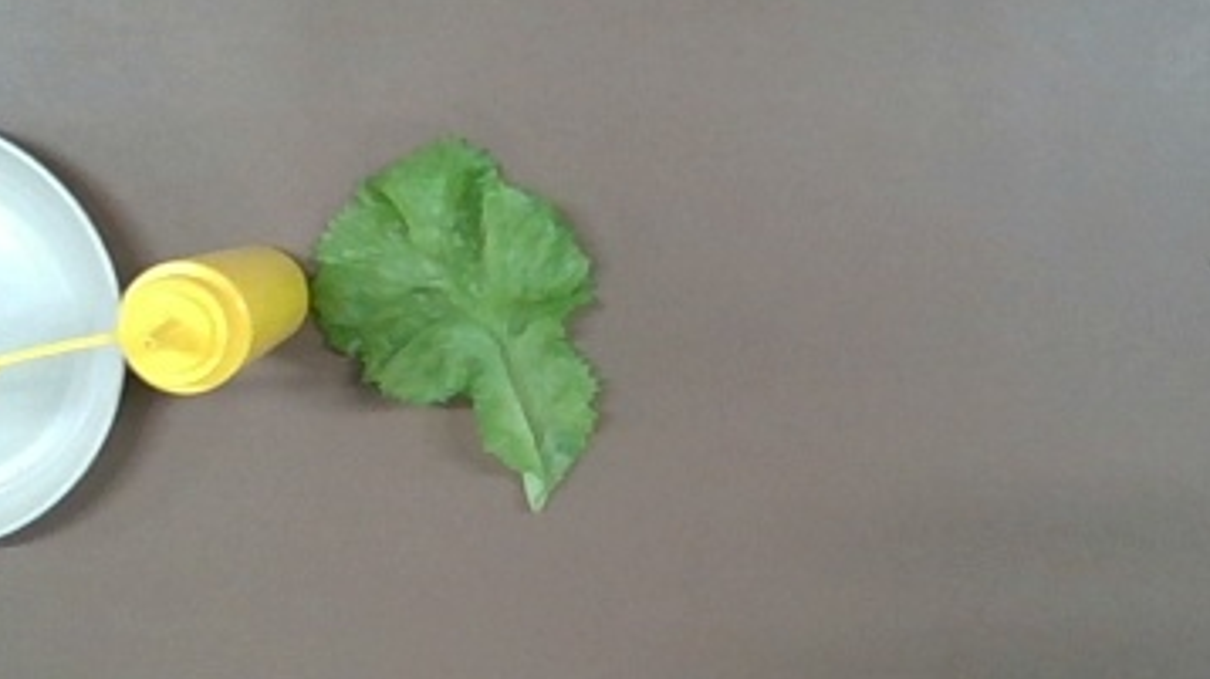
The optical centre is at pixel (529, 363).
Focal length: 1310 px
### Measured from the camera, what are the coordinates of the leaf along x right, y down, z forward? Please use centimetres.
[-3.2, -4.0, 58.9]

